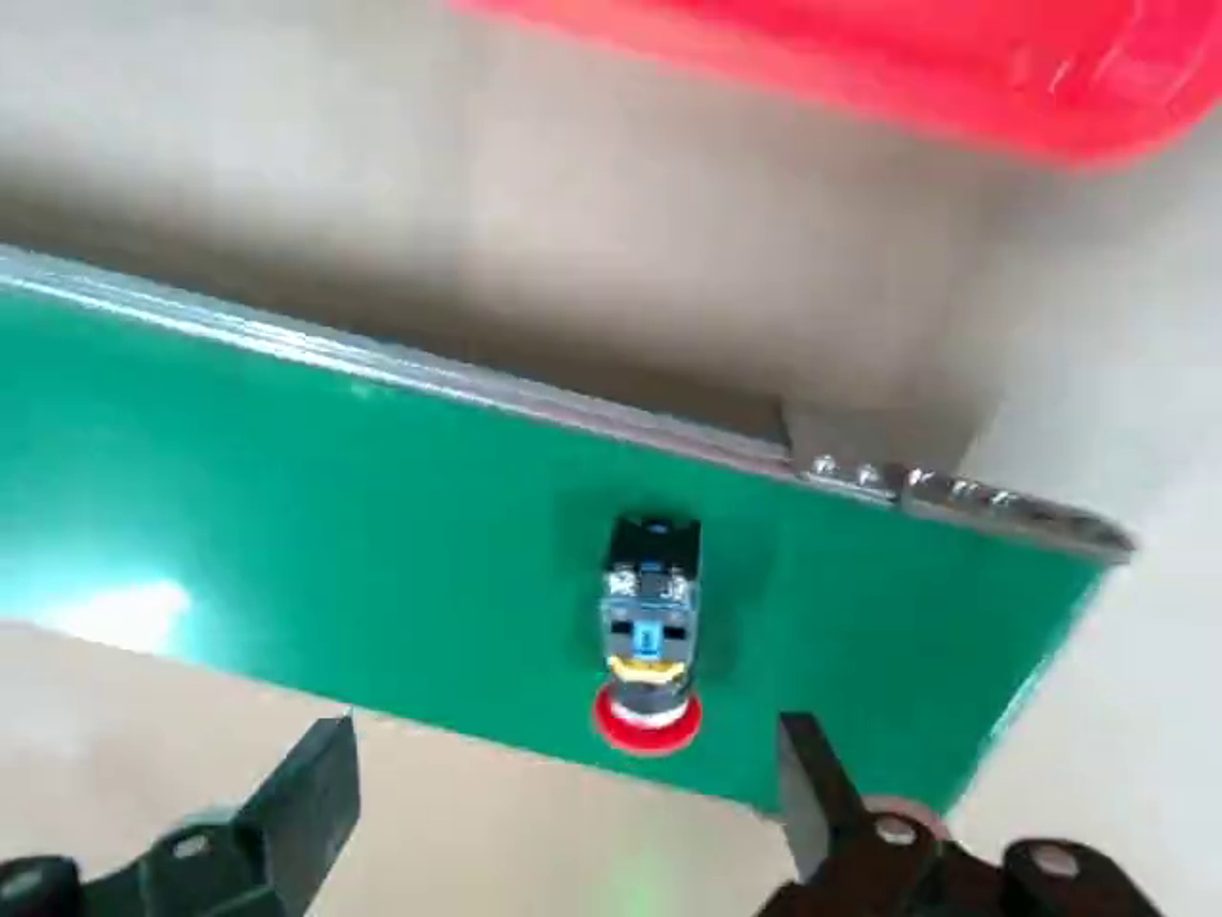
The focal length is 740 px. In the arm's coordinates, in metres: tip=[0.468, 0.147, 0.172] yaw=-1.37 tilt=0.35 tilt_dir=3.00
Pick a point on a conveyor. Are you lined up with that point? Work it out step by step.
Conveyor: pixel (384, 554)
Where the gripper would land: (625, 495)
Offset right in the picture: about -0.089 m
Offset up in the picture: about -0.029 m
Picture right, in the arm's axes = (cos(yaw), sin(yaw)) = (cos(-1.37), sin(-1.37)) = (0.199, -0.980)
Picture up, in the arm's axes = (-sin(yaw), cos(yaw)) = (0.980, 0.199)
Move = offset right * picture right + offset up * picture up = -0.089 * (0.199, -0.980) + (-0.029) * (0.980, 0.199) = (-0.046, 0.081) m
Target = tip + move = (0.468, 0.147) + (-0.046, 0.081) = (0.422, 0.228) m
Length of the move = sqrt((-0.046)^2 + 0.081^2) = 0.093 m
Lined up (within 0.02 m)? 0.093 >= 0.02, so no
